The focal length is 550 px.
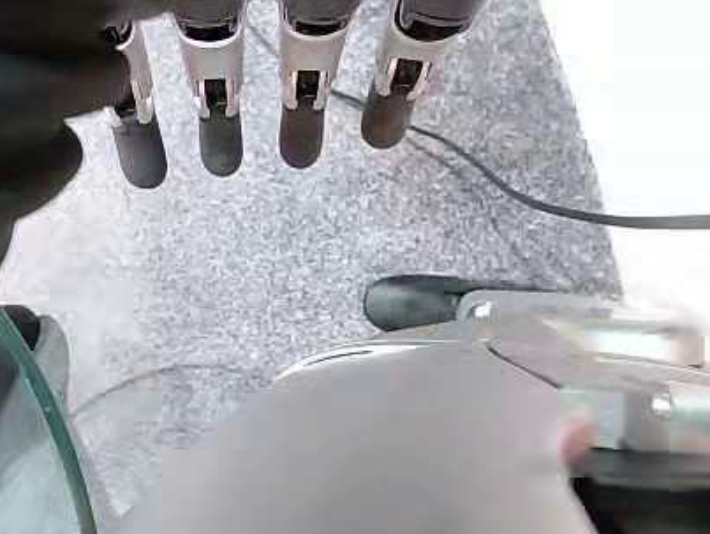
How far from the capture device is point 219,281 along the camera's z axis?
0.686m

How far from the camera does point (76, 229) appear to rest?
0.703 meters

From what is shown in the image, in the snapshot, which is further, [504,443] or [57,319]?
[57,319]

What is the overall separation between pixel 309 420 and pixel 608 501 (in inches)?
2.67

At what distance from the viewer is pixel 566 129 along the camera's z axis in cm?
65.3

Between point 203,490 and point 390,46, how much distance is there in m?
0.113

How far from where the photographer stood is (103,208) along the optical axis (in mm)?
698

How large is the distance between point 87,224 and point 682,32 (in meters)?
0.714

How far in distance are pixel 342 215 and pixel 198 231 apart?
184 mm

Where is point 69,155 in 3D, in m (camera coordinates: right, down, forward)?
(-0.034, -0.013, 0.062)

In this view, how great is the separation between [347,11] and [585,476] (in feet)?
0.390

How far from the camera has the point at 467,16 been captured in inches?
5.17

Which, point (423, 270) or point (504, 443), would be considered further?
point (423, 270)

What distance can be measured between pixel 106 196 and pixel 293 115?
619 mm

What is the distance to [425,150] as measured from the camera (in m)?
0.661

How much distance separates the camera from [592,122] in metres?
0.659

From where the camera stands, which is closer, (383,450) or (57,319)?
(383,450)

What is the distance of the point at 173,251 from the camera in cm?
69.0

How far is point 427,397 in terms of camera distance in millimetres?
155

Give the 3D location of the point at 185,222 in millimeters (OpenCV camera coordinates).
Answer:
(-215, -56, 687)

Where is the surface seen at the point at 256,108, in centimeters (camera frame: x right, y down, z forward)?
(-12.0, -19.4, 67.4)
